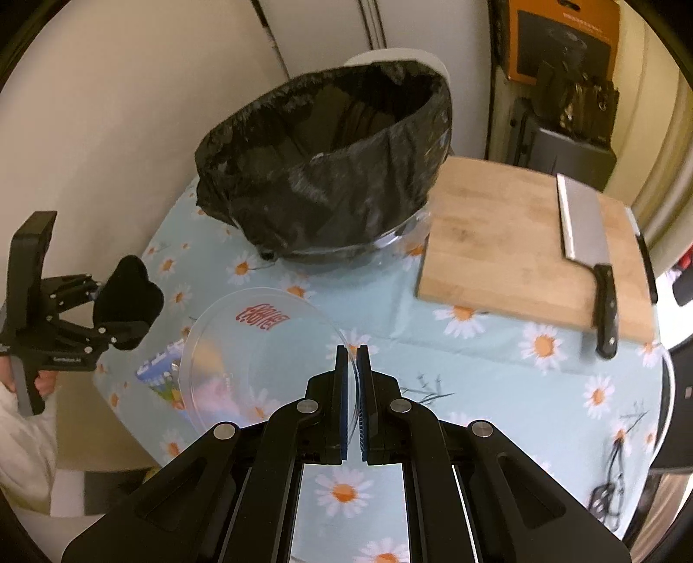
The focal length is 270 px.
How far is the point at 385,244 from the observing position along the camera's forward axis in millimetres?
264

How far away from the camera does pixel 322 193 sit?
0.552 feet

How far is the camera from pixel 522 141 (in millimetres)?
667

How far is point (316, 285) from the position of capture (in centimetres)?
33.2

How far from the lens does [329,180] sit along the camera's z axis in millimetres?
162

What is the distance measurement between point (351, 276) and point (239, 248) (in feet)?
0.64

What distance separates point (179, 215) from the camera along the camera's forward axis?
0.51 m

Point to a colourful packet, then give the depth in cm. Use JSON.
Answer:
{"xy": [165, 381], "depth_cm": 24.8}

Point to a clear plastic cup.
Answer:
(260, 347)

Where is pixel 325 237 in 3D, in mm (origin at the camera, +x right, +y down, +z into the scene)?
(-15, -40, 207)

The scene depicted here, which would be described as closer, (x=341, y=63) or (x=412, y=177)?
(x=412, y=177)

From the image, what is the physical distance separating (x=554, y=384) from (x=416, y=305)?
18.7 cm

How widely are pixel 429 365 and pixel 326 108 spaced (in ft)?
1.15

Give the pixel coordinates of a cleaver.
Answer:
[585, 251]

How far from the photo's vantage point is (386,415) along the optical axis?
77 millimetres

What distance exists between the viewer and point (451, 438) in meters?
0.07

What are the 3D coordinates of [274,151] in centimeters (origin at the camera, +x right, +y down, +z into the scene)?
(-9.8, -18.8, 32.5)

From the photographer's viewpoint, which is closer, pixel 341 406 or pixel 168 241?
pixel 341 406

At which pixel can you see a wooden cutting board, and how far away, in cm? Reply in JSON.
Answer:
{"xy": [511, 260], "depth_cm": 26.6}

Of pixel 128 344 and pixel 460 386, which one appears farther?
pixel 460 386

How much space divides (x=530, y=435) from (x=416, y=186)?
263 mm
